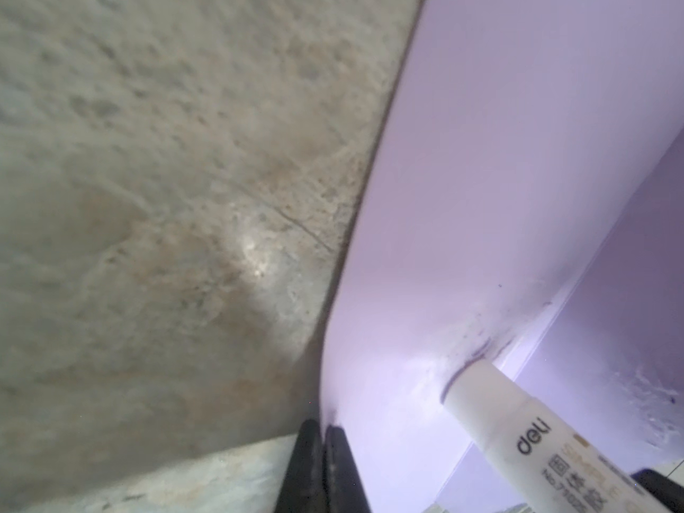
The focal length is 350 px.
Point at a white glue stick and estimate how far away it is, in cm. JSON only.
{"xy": [582, 496], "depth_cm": 9.3}
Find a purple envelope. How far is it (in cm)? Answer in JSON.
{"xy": [628, 136], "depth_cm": 9.3}
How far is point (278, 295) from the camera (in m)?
0.072
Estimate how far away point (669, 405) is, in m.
0.118
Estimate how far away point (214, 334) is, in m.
0.069
